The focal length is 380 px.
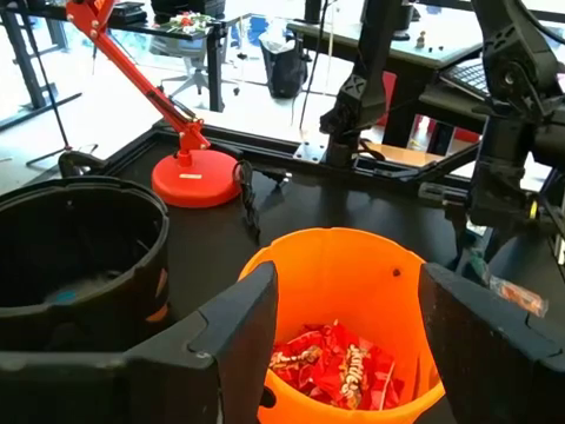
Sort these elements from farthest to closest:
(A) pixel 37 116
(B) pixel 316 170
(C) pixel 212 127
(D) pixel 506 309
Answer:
(A) pixel 37 116 → (C) pixel 212 127 → (B) pixel 316 170 → (D) pixel 506 309

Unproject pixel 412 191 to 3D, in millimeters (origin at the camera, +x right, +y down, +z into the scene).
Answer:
(230, -36, 661)

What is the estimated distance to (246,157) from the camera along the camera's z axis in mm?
721

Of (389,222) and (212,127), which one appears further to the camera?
(212,127)

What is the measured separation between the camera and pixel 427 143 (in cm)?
146.9

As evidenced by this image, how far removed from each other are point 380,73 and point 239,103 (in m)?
2.607

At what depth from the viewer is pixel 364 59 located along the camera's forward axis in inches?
22.95

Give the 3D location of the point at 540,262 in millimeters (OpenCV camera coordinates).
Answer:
(384, 74, 540)

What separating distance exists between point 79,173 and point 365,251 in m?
0.524

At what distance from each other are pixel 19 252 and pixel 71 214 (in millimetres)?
58

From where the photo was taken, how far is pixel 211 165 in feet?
2.112

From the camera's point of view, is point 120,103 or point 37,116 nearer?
point 37,116

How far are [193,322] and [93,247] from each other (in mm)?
414

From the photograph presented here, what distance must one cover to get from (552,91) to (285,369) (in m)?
0.402

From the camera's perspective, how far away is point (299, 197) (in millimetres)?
639

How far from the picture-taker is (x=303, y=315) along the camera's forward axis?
384 mm

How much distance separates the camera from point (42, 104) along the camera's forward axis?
9.090 feet

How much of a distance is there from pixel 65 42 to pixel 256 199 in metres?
3.873

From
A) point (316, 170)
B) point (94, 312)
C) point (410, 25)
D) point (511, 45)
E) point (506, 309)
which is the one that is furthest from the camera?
point (410, 25)

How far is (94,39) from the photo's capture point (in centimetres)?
56.1

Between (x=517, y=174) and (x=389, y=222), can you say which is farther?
(x=389, y=222)

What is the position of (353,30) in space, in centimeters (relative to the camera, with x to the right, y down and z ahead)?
(19.3, -49.2, 102.2)

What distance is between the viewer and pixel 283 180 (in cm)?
66.0
